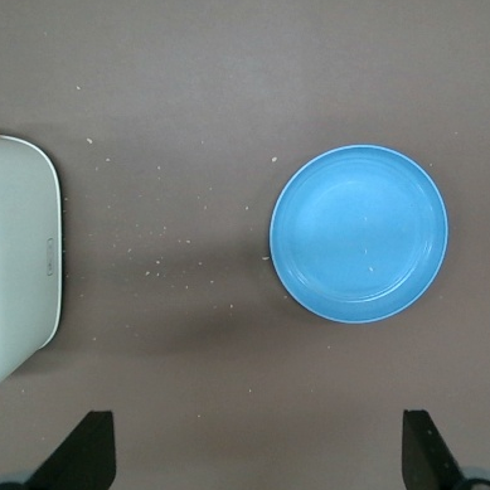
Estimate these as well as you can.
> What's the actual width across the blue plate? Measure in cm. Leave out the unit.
19.8
